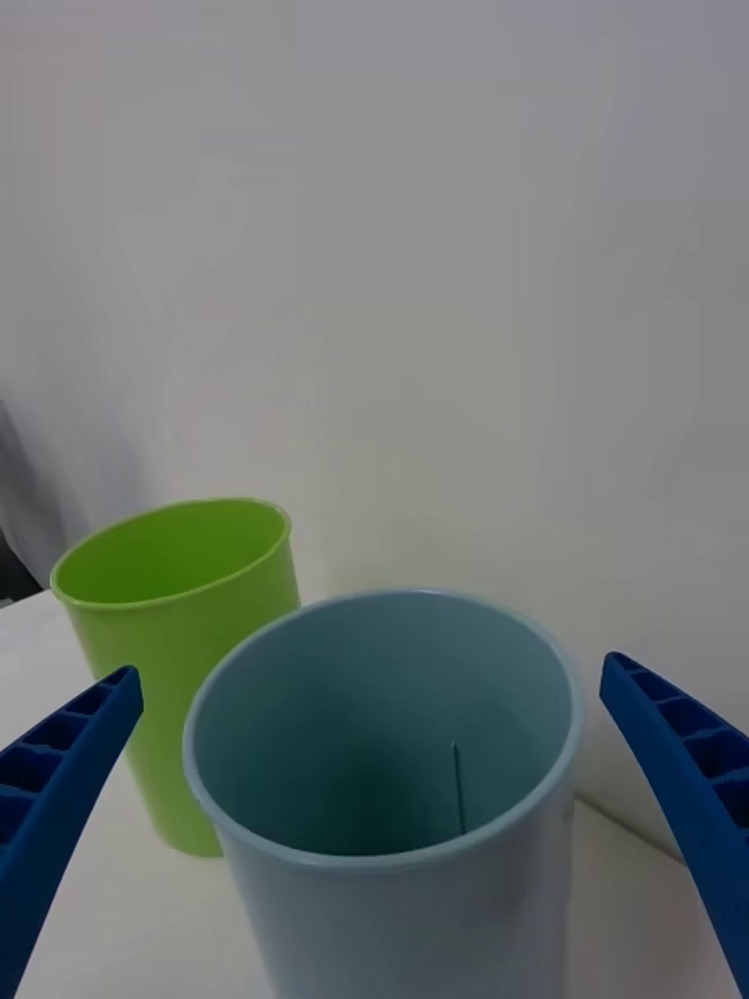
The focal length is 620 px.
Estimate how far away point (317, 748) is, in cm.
34.1
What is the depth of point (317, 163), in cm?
43.2
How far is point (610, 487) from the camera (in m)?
0.348
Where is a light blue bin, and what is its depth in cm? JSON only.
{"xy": [390, 904], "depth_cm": 19.5}
